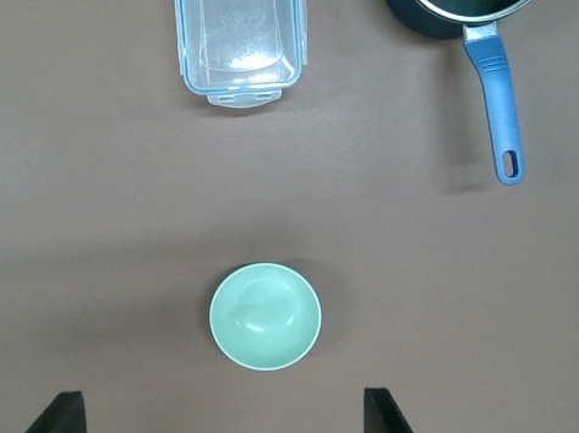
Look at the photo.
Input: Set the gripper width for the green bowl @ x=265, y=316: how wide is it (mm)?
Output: 139 mm
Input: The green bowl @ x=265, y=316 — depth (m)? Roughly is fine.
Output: 0.62 m
